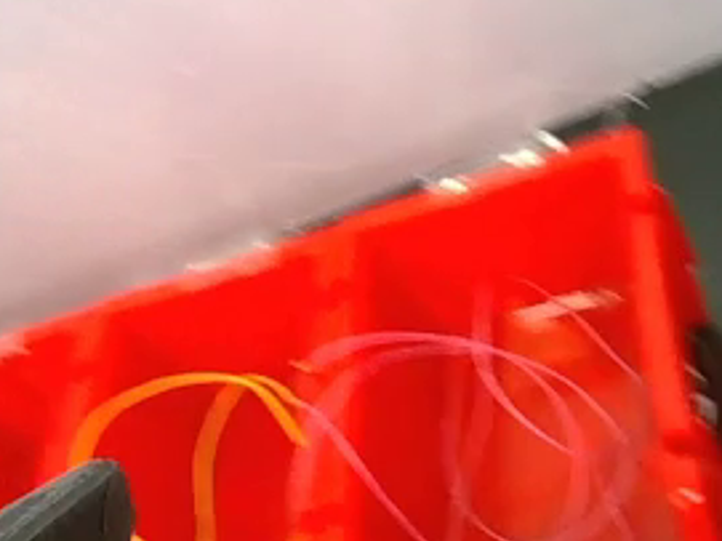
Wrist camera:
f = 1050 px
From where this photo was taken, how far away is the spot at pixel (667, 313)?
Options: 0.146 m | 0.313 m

0.313 m

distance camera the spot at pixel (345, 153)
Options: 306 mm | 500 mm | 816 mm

500 mm

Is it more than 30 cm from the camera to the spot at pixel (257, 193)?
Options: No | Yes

Yes

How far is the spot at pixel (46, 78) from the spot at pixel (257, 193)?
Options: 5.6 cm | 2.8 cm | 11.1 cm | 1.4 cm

11.1 cm

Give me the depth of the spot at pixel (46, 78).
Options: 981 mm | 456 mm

456 mm

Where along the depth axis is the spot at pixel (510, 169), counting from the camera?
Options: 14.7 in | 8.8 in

14.7 in

